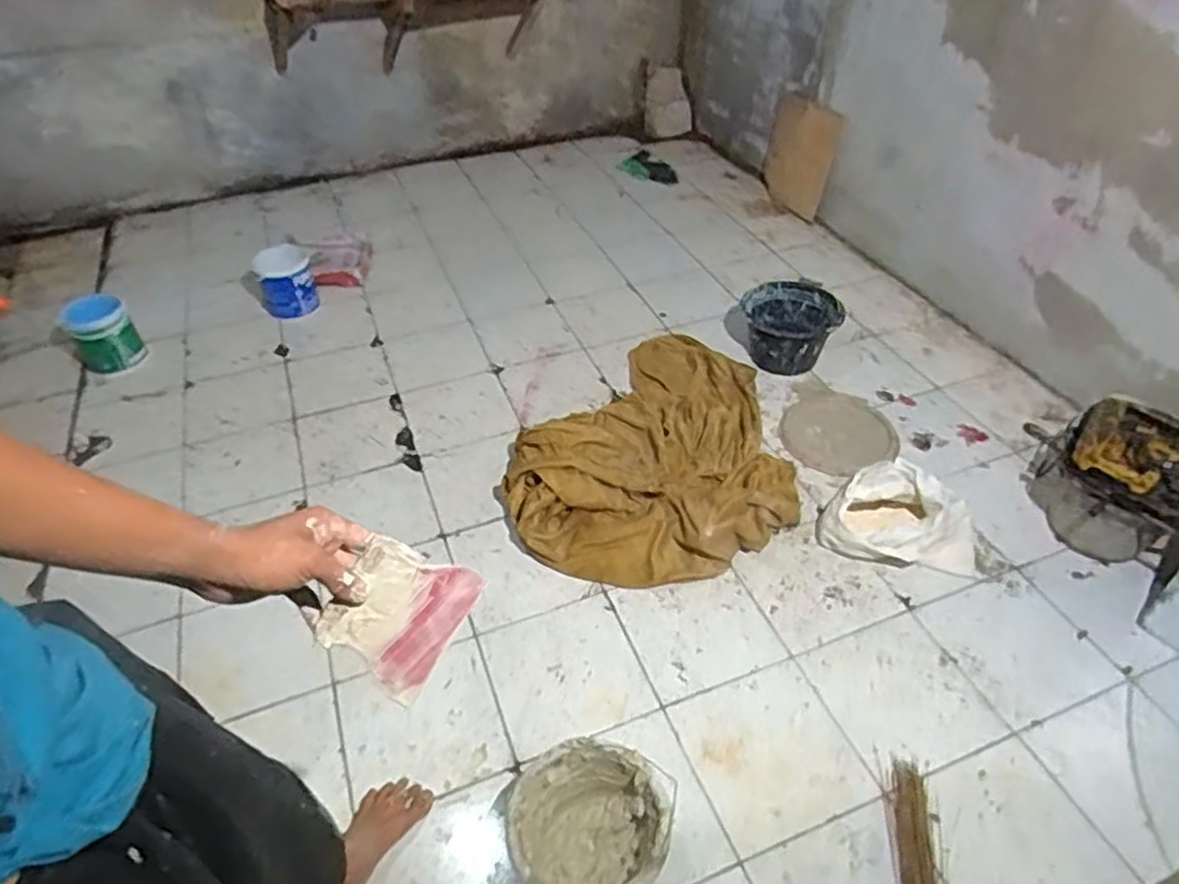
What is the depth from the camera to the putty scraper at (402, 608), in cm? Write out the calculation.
Edges: (476, 572), (389, 694)
Physical size across the line of sight ≈ 12.9 cm
Size in pixels = √((476 − 389)² + (694 − 572)²) = 150 px
Focal length ≈ 730 px
Depth = focal length × physical size / size in pixels = 730 × 12.9 / 150 = 62.8 cm
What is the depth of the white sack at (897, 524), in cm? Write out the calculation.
Edges: (817, 520), (975, 546)
Physical size across the line of sight ≈ 37.5 cm
Size in pixels = √((975 − 817)² + (546 − 520)²) = 160 px
Depth = focal length × physical size / size in pixels = 730 × 37.5 / 160 = 171.1 cm
